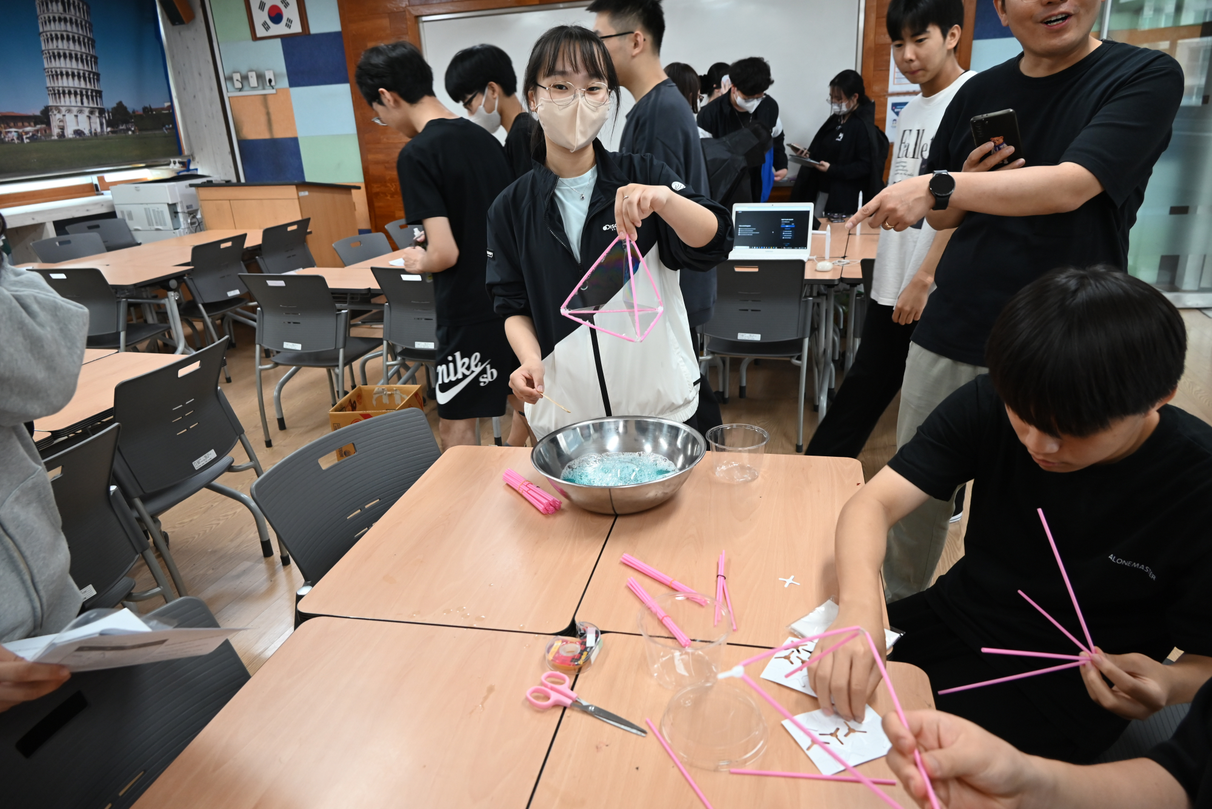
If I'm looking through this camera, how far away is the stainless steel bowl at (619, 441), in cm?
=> 153.5cm
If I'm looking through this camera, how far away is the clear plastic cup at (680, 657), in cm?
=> 99.4cm
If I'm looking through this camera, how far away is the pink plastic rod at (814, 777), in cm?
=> 88.8cm
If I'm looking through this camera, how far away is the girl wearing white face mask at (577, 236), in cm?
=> 162.6cm
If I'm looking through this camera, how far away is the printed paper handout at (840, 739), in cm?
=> 92.7cm
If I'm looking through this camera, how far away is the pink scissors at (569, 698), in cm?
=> 99.6cm
